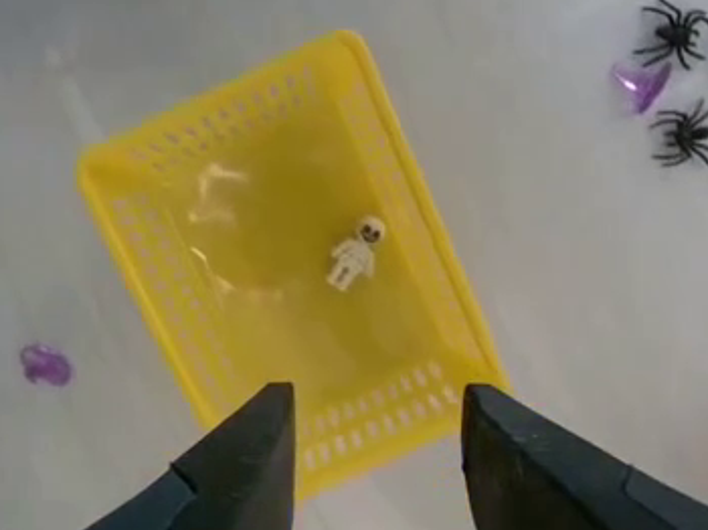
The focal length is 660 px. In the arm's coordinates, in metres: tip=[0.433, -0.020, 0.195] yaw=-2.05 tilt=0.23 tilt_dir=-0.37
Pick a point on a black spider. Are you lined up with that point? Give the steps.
Black spider: pixel (680, 33)
Going straight down, the gripper lands at: (367, 296)
Error right in the picture: about 0.136 m
Error up in the picture: about 0.115 m
Picture right, in the arm's axes = (cos(yaw), sin(yaw)) = (cos(-2.05), sin(-2.05)) = (-0.461, -0.887)
Picture up, in the arm's axes = (-sin(yaw), cos(yaw)) = (0.887, -0.461)
Move = error right * picture right + error up * picture up = 0.136 * (-0.461, -0.887) + 0.115 * (0.887, -0.461) = (0.039, -0.174) m
Target = tip + move = (0.433, -0.020) + (0.039, -0.174) = (0.472, -0.194) m
Distance to move = sqrt(0.039^2 + (-0.174)^2) = 0.178 m
Lined up (within 0.02 m)? 0.178 >= 0.02, so no
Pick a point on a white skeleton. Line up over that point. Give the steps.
White skeleton: pixel (357, 255)
Going straight down, the gripper lands at: (367, 296)
Error right in the picture: about -0.005 m
Error up in the picture: about 0.018 m
Picture right, in the arm's axes = (cos(yaw), sin(yaw)) = (cos(-2.05), sin(-2.05)) = (-0.461, -0.887)
Picture up, in the arm's axes = (-sin(yaw), cos(yaw)) = (0.887, -0.461)
Move = error right * picture right + error up * picture up = -0.005 * (-0.461, -0.887) + 0.018 * (0.887, -0.461) = (0.018, -0.004) m
Target = tip + move = (0.433, -0.020) + (0.018, -0.004) = (0.451, -0.024) m
Distance to move = sqrt(0.018^2 + (-0.004)^2) = 0.018 m
Already lined up (within 0.02 m)? 0.018 < 0.02, so yes
